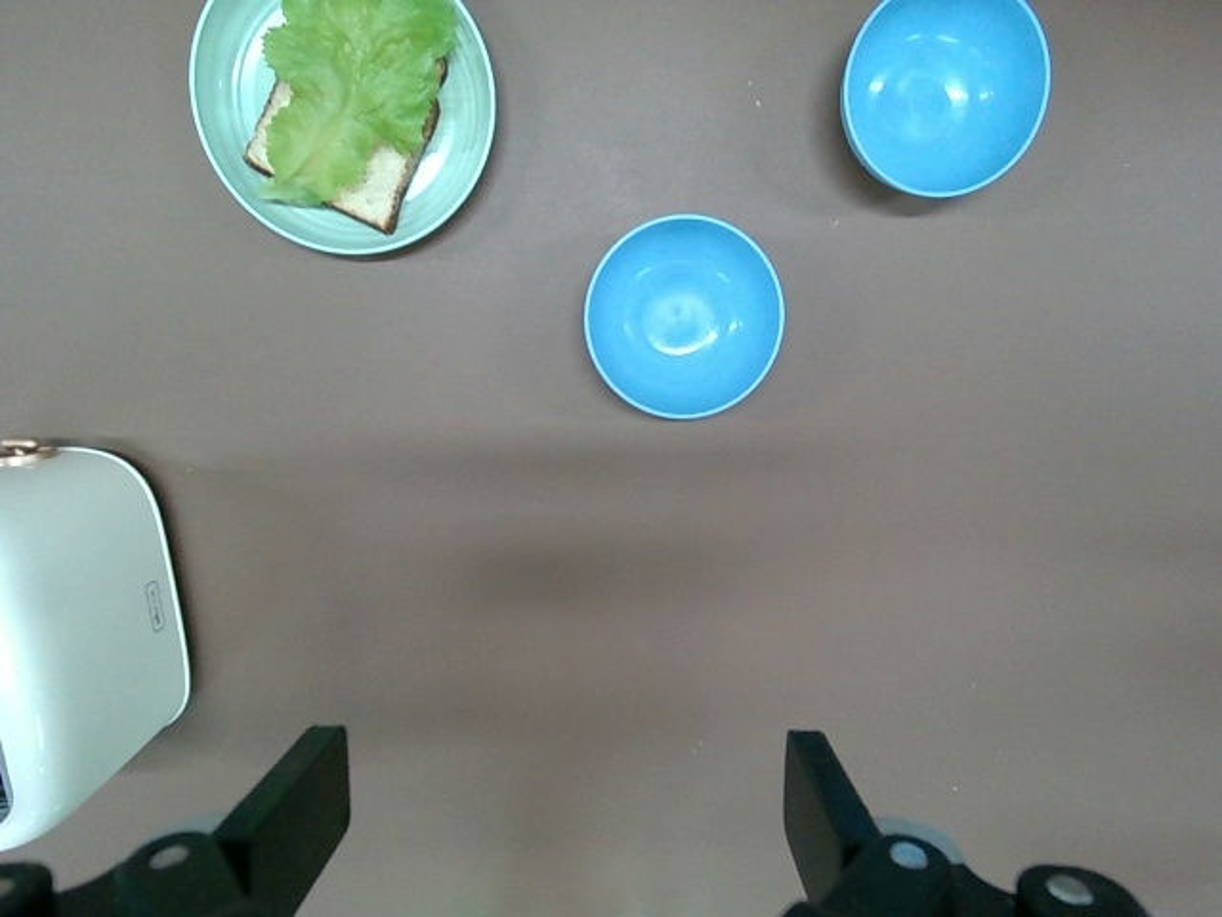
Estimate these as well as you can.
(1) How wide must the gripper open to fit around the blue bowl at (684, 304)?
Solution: 13.7 centimeters
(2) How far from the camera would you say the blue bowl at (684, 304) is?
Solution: 53.4 centimeters
